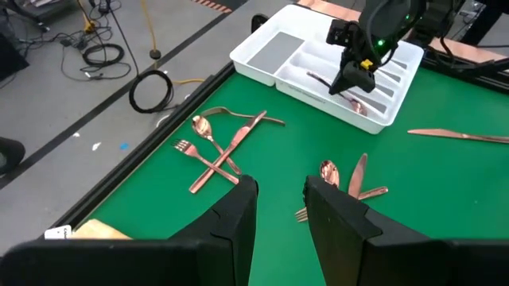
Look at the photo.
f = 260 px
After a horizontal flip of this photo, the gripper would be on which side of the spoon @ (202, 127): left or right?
left
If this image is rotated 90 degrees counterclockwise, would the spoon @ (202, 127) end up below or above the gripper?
below
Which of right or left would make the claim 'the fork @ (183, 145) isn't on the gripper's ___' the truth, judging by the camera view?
right
